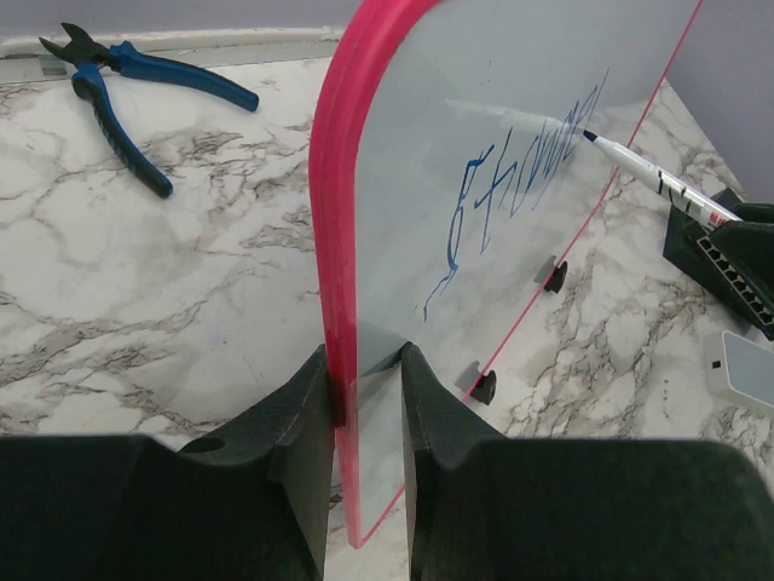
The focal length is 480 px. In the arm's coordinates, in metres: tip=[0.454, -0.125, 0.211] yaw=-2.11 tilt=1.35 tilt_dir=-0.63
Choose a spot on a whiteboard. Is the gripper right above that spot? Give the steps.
Whiteboard: at (455, 178)
Going straight down, the gripper lands at: (369, 356)
Offset right in the image ≈ 0.000 m
Offset up in the image ≈ 0.024 m
Image right, in the arm's axes = (cos(yaw), sin(yaw)) = (cos(-2.11), sin(-2.11)) = (-0.513, -0.858)
Image up, in the arm's axes = (-sin(yaw), cos(yaw)) = (0.858, -0.513)
Move = offset right * image right + offset up * image up = 0.000 * (-0.513, -0.858) + 0.024 * (0.858, -0.513) = (0.021, -0.012) m
Goal = tip + move = (0.454, -0.125) + (0.021, -0.012) = (0.475, -0.137) m
Length of the move = sqrt(0.021^2 + (-0.012)^2) = 0.024 m
Lined up (within 0.02 m)? 0.024 >= 0.02, so no
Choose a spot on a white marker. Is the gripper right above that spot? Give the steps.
White marker: at (710, 214)
Going straight down, the gripper lands at: (369, 356)
Offset right in the image ≈ 0.149 m
Offset up in the image ≈ 0.076 m
Image right, in the arm's axes = (cos(yaw), sin(yaw)) = (cos(-2.11), sin(-2.11)) = (-0.513, -0.858)
Image up, in the arm's axes = (-sin(yaw), cos(yaw)) = (0.858, -0.513)
Move = offset right * image right + offset up * image up = 0.149 * (-0.513, -0.858) + 0.076 * (0.858, -0.513) = (-0.011, -0.167) m
Goal = tip + move = (0.454, -0.125) + (-0.011, -0.167) = (0.443, -0.292) m
Length of the move = sqrt((-0.011)^2 + (-0.167)^2) = 0.167 m
Lined up (within 0.02 m)? 0.167 >= 0.02, so no
